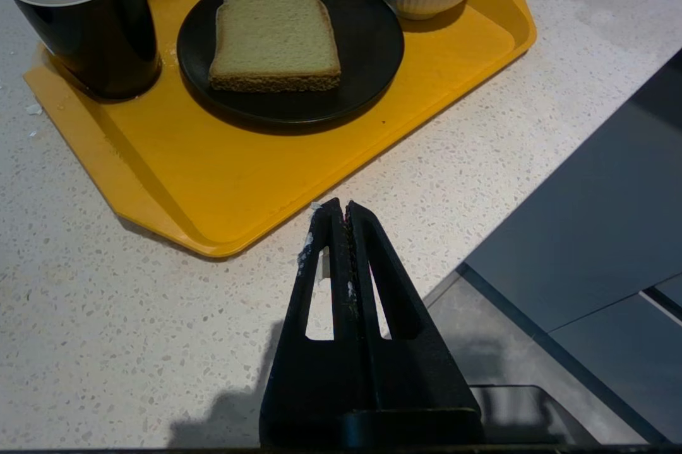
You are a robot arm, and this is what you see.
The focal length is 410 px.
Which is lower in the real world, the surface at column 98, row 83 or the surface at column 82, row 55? the surface at column 98, row 83
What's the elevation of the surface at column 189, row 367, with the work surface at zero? ~0 mm
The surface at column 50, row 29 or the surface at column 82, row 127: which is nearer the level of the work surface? the surface at column 82, row 127
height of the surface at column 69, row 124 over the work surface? ~29 mm
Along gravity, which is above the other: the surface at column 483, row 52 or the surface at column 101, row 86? the surface at column 101, row 86
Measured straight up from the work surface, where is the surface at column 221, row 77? ~30 mm
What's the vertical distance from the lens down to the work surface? ~263 mm
